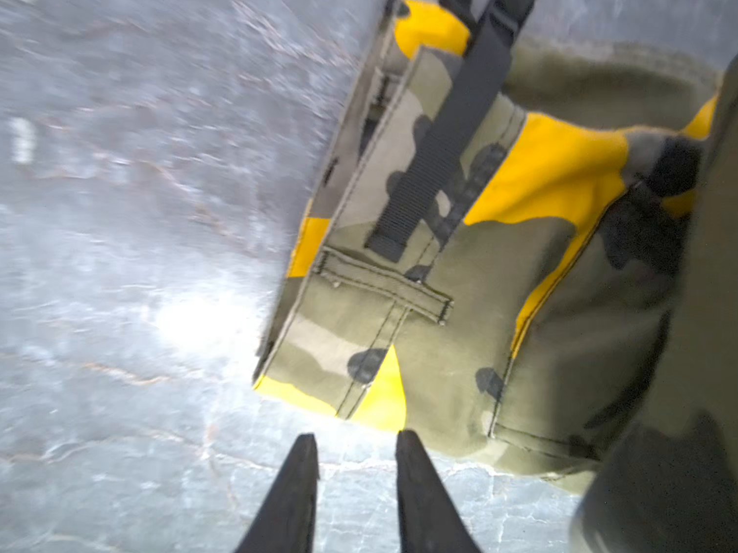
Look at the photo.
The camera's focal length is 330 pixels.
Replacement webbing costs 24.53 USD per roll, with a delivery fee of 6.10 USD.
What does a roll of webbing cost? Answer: 24.53 USD per roll
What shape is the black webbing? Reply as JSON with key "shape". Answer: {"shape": "long strip"}
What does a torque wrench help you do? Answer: It helps you tighten a bolt to a specific torque.
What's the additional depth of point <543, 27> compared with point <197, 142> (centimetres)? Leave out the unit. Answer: 2.1
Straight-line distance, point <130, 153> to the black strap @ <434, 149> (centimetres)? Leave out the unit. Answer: 11.8
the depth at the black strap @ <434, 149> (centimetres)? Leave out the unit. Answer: 12.7
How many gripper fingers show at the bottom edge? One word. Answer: Two
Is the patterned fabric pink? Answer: No, it isn't pink.
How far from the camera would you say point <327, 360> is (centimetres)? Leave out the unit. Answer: 14.4
